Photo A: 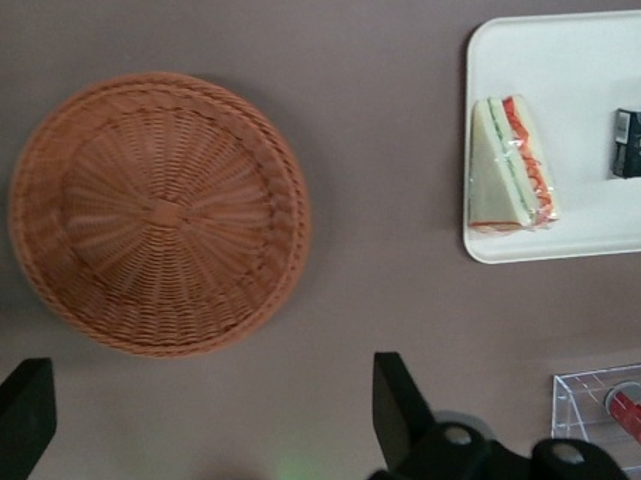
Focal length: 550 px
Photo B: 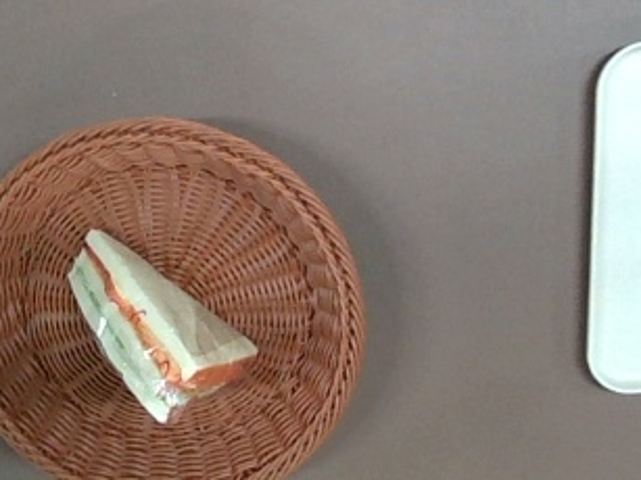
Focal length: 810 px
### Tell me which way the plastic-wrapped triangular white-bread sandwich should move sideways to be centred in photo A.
left

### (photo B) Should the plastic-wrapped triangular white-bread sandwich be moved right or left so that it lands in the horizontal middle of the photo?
right

